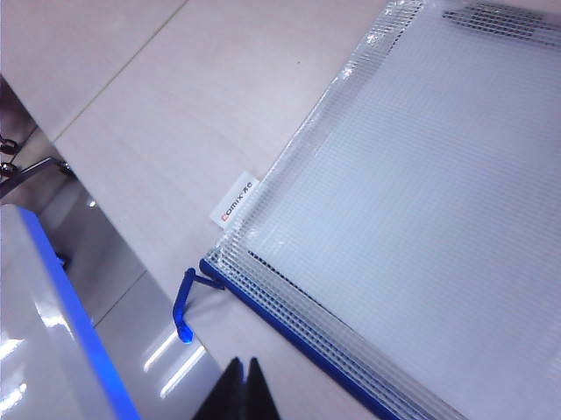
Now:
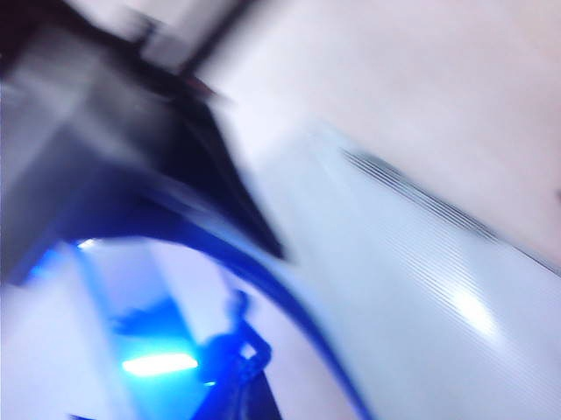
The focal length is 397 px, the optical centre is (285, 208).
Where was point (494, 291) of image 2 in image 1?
out of view
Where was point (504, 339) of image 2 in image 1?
out of view
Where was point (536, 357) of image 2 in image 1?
out of view
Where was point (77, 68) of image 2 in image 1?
moved
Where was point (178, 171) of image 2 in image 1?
moved
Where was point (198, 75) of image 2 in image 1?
moved
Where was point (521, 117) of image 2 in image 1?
out of view
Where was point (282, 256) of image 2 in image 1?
moved
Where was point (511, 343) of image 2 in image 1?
out of view
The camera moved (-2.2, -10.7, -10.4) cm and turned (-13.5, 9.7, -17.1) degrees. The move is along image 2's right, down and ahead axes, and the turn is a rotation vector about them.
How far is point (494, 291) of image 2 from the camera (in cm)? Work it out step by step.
In image 1: out of view, so can't triangulate
Estimated depth ≈ 31.9 cm
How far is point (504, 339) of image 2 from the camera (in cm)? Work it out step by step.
In image 1: out of view, so can't triangulate
Estimated depth ≈ 31.0 cm
